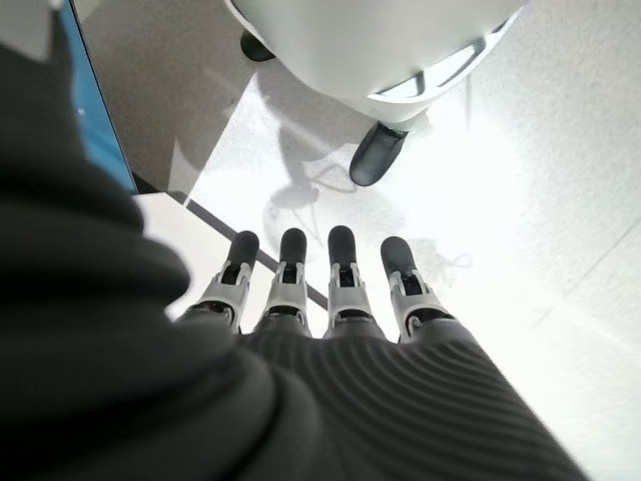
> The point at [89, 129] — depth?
Roughly 362mm from the viewpoint.
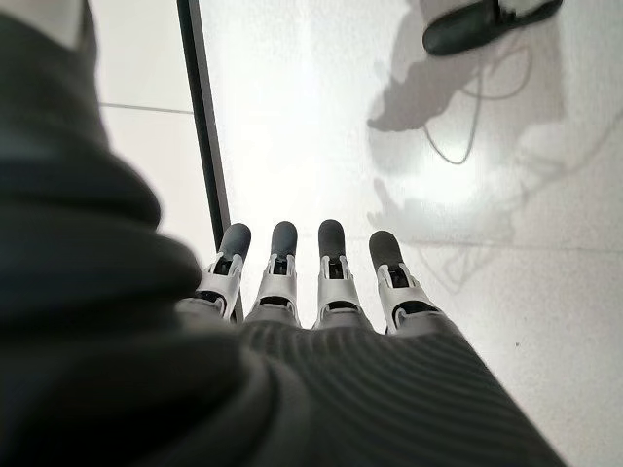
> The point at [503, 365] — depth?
Roughly 587mm from the viewpoint.
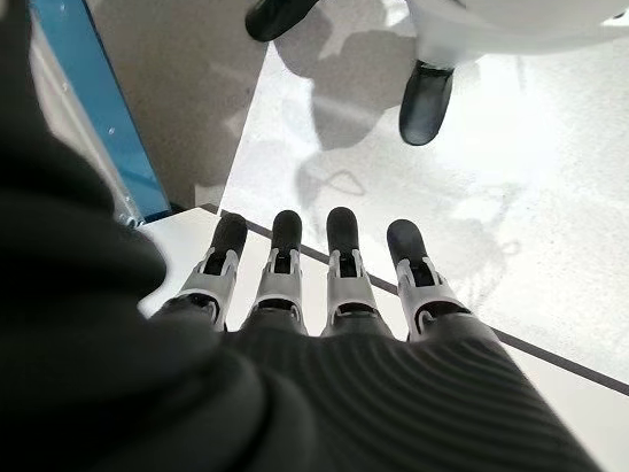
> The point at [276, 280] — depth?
Roughly 110mm from the viewpoint.
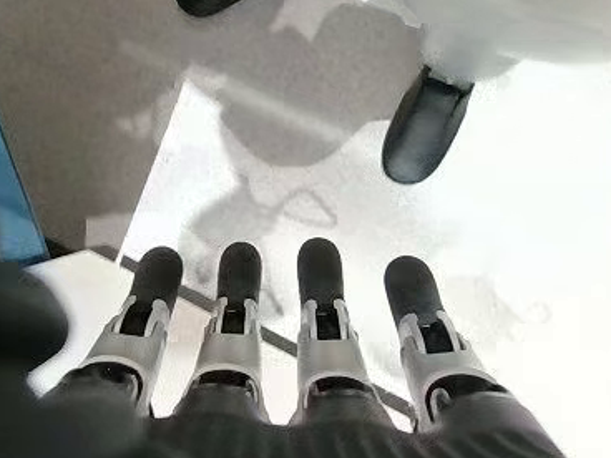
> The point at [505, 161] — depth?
Roughly 569mm from the viewpoint.
